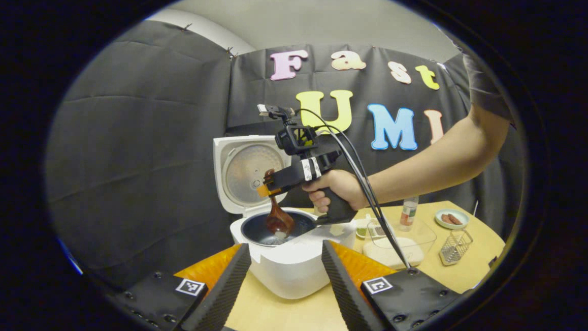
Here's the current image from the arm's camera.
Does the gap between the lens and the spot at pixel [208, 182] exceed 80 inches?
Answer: No.
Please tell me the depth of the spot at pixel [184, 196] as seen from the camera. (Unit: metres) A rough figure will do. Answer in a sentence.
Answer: Relative to the camera, the spot at pixel [184, 196] sits at a depth of 0.74 metres.
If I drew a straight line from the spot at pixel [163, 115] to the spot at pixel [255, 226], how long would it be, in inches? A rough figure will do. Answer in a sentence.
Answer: The 3D distance between the spot at pixel [163, 115] and the spot at pixel [255, 226] comes to 31 inches.
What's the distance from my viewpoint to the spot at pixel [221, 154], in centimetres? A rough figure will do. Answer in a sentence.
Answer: The camera is separated from the spot at pixel [221, 154] by 37 centimetres.
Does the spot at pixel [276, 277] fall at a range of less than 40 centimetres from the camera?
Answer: Yes.
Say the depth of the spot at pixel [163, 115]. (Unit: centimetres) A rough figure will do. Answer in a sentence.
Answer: The distance from the camera to the spot at pixel [163, 115] is 61 centimetres.
